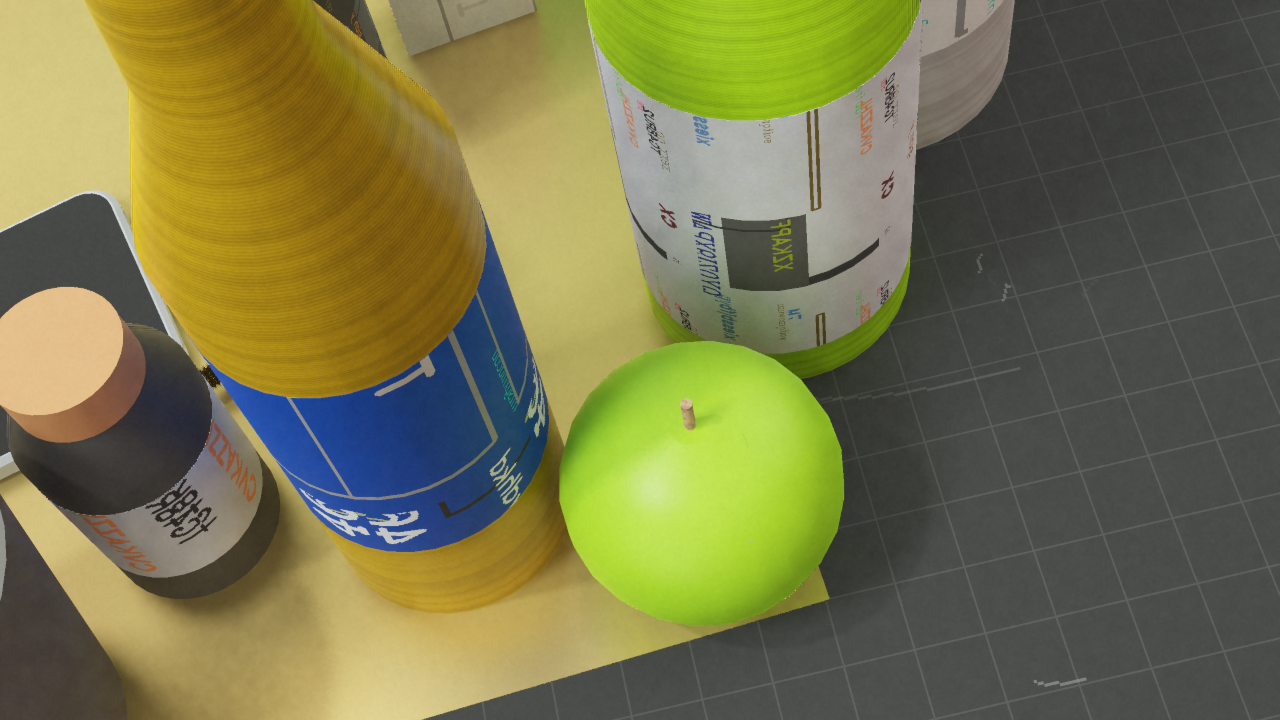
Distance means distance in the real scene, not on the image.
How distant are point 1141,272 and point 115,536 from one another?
10.09 inches

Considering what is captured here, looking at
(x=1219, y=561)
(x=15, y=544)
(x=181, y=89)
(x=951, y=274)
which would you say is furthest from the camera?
(x=951, y=274)

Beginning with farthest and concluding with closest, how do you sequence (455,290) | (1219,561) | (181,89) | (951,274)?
(951,274), (1219,561), (455,290), (181,89)

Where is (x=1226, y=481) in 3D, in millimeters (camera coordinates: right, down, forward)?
(138, 29, 412)

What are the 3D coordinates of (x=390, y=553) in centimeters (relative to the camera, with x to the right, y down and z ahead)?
(-5.5, 4.3, 38.5)

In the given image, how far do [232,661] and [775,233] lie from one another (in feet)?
0.546

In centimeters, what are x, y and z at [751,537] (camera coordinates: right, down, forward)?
(2.3, 3.7, 36.6)

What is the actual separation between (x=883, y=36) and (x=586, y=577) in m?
0.154

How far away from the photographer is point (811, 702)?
1.307 feet

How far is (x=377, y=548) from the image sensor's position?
383 mm

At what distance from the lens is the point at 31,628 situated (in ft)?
1.131

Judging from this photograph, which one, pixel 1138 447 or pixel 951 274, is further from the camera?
pixel 951 274

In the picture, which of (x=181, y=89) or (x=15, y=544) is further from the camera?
(x=15, y=544)

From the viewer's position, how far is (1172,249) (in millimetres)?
443

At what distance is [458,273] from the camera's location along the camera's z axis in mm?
313

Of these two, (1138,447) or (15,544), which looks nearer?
(15,544)

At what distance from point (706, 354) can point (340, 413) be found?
0.092m

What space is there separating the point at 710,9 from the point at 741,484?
0.331 feet

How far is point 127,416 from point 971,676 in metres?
0.195

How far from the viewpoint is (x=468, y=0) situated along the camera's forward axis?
0.487 meters

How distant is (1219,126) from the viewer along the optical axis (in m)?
0.458

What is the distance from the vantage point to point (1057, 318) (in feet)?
1.434

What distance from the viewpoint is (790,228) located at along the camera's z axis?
37.5 cm
